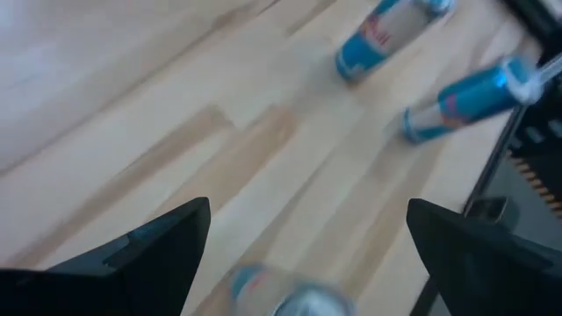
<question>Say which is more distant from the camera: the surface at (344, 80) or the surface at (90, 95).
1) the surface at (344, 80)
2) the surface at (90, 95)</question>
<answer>1)</answer>
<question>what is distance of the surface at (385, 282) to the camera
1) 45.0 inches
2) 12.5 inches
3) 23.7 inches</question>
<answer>2)</answer>
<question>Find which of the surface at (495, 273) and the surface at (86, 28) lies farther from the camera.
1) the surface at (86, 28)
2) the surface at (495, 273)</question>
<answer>1)</answer>
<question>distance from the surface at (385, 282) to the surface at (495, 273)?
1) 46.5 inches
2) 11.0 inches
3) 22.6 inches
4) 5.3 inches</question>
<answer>2)</answer>
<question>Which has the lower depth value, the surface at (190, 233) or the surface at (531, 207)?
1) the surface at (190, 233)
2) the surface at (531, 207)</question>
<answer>1)</answer>
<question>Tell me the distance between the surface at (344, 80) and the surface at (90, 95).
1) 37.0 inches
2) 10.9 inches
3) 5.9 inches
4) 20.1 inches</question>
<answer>2)</answer>
